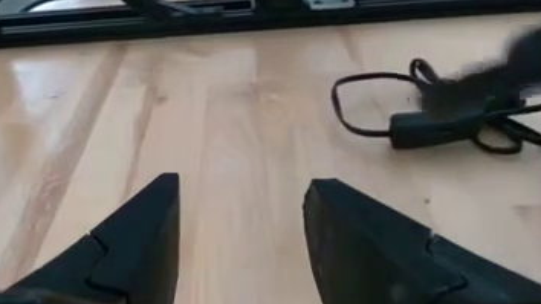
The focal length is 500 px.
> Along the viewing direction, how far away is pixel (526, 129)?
about 0.375 meters
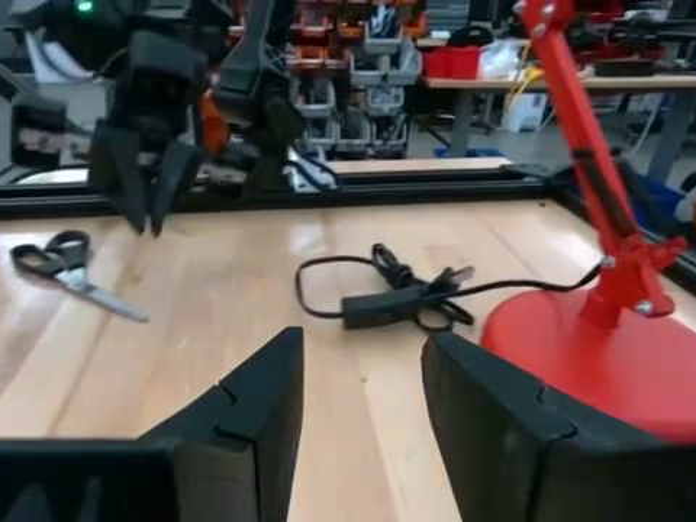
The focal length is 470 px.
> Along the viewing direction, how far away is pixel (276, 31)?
about 0.489 meters
